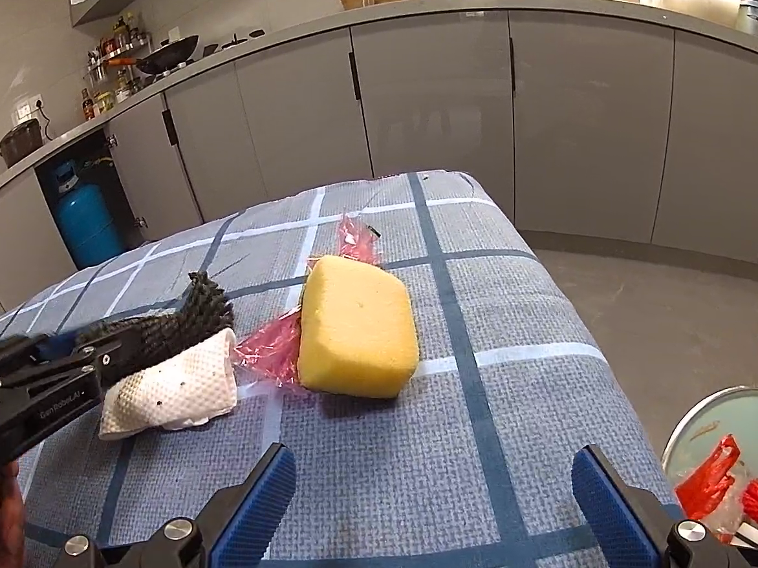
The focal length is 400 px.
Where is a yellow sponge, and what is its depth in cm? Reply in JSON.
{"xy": [360, 349], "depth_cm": 17.2}
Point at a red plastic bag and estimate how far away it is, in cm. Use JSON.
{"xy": [702, 492], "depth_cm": 25.3}
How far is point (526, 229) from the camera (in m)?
1.143
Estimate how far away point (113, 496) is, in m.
0.159
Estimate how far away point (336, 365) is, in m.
0.166
